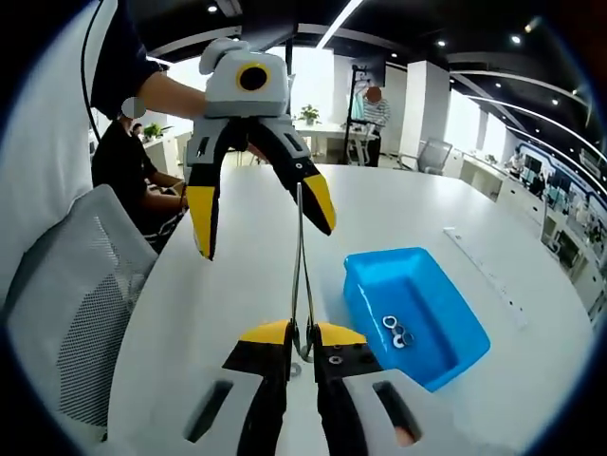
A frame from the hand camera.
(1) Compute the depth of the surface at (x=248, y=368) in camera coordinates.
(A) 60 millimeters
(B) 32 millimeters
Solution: A
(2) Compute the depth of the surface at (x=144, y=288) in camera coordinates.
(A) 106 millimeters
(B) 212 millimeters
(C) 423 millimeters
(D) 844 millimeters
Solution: B
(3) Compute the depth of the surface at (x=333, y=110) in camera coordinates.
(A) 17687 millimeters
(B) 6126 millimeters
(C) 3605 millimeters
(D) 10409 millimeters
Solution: C
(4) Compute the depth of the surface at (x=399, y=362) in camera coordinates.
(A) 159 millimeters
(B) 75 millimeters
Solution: A
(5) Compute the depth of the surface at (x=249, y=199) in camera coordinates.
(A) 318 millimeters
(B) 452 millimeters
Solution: B
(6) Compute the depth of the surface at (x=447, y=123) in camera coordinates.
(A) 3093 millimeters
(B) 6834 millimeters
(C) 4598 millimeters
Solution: A
